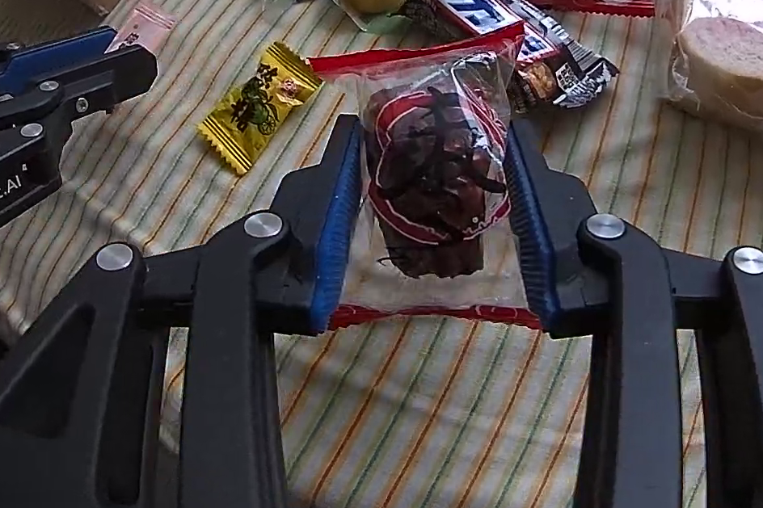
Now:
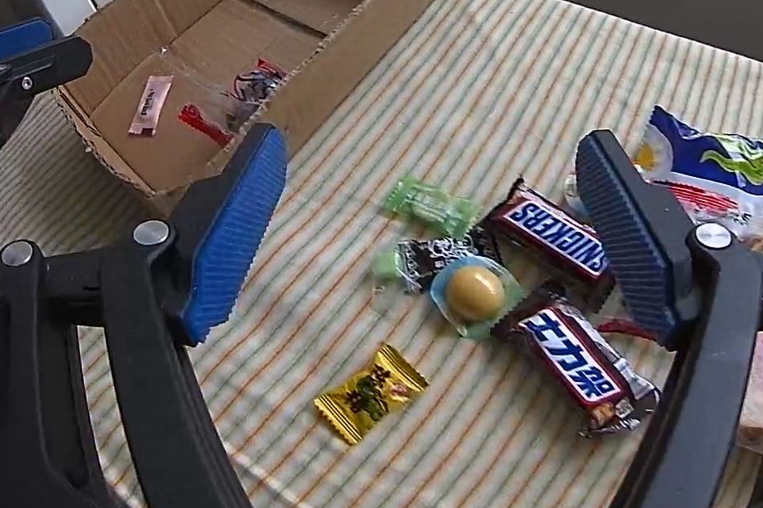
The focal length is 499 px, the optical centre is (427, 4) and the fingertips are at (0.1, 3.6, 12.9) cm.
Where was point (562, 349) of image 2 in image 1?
[470, 4]
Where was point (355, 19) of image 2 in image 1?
out of view
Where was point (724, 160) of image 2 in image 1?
out of view
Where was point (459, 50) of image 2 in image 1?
out of view
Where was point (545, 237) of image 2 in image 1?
out of view
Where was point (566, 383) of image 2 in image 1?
[481, 41]
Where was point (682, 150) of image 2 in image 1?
out of view
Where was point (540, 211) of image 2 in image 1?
out of view
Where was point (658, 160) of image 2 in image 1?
out of view
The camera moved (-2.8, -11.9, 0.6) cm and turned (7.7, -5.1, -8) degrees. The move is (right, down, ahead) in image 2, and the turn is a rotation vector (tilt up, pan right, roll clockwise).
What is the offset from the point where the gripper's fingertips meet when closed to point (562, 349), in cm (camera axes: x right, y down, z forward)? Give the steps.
In image 1: (470, 4)
Lens distortion: too large to triangulate
Depth: about 16.7 cm
Right of the camera: about 5.7 cm
Down from the camera: about 14.5 cm
From the fingertips = (right, down, depth) - fingertips = (5.7, 14.5, 16.7) - (0.1, 3.6, 12.9) = (5.6, 10.9, 3.8) cm
Is that point where the fingertips would close? no
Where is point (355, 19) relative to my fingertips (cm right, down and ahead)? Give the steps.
In image 1: out of view, so can't triangulate
Depth: about 27.2 cm
Right of the camera = (x - centre x) * depth / focal length = (355 - 427) * 27.2 / 499 = -3.9 cm
Down from the camera = (y - centre y) * depth / focal length = (19 - 4) * 27.2 / 499 = 0.8 cm
From the fingertips = (right, down, depth) - fingertips = (-3.9, 0.8, 27.2) - (0.1, 3.6, 12.9) = (-4.0, -2.8, 14.3) cm
Is that point where the fingertips would close? no
